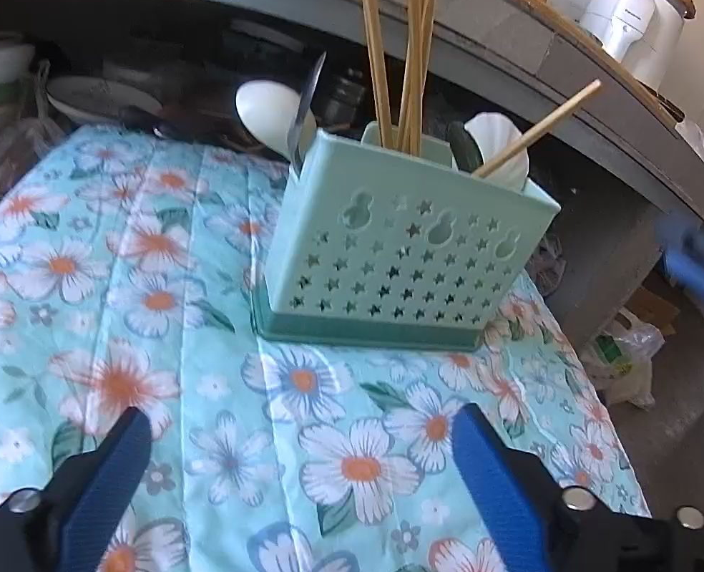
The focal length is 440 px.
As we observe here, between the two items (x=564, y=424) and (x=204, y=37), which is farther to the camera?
(x=204, y=37)

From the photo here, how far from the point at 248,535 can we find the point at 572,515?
6.23 inches

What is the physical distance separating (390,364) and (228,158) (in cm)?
29.7

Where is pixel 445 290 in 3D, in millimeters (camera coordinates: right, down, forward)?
(66, 3, 307)

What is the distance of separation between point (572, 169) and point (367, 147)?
27.97 inches

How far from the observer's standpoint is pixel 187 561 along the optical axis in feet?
0.49

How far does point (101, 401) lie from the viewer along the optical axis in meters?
0.19

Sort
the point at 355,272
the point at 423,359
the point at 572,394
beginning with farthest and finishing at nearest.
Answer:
the point at 572,394 > the point at 423,359 > the point at 355,272

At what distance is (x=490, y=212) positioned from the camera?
0.889ft

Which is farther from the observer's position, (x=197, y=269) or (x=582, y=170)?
(x=582, y=170)

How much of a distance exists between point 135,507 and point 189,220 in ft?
0.78

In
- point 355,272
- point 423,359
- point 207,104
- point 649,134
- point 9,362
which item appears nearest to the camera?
point 9,362

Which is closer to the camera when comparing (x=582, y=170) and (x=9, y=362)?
(x=9, y=362)

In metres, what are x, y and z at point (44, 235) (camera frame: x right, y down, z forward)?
(-0.212, -0.037, 0.250)

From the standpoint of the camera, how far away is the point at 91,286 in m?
0.24

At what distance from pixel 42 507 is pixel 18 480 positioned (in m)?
0.13

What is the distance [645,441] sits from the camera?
1.35 metres

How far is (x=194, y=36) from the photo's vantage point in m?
0.69

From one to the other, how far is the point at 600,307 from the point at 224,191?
2.348 ft

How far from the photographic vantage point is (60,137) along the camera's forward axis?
0.49m

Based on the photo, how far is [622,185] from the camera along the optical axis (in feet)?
2.15

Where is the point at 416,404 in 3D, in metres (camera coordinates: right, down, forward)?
(0.042, 0.075, 0.273)

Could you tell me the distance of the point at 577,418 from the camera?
360 mm
